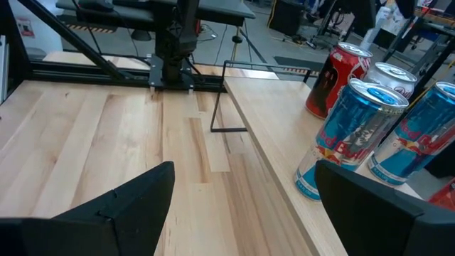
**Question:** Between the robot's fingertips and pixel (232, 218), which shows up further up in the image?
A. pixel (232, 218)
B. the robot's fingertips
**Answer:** B. the robot's fingertips

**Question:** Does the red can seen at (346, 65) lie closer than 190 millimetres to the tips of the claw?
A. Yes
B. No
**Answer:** B. No

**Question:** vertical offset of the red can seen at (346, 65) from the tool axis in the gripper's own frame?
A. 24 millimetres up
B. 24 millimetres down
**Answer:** A. 24 millimetres up

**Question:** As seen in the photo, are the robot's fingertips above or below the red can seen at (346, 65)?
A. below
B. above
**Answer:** A. below

